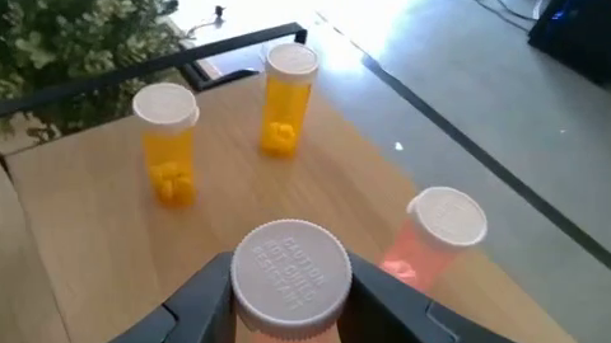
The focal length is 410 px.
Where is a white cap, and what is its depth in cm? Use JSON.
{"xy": [290, 268], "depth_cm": 8.9}
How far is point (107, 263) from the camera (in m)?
0.194
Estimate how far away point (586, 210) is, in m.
1.536
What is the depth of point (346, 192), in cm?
23.2
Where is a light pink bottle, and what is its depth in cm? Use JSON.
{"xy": [443, 228], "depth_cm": 14.6}
